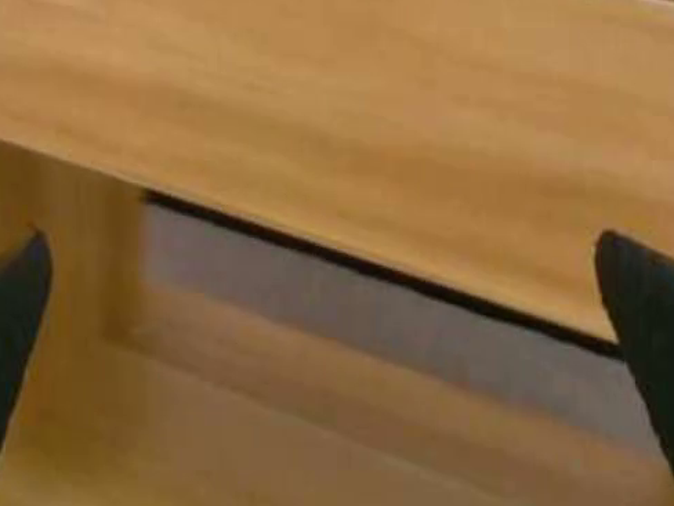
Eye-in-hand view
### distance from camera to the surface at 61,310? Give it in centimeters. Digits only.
61.3

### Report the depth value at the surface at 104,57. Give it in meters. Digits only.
0.230

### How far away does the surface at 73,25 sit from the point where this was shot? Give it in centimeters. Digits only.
22.9

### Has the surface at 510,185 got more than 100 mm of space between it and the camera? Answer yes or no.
Yes.

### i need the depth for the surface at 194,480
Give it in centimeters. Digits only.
56.5

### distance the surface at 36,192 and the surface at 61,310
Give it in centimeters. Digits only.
11.8

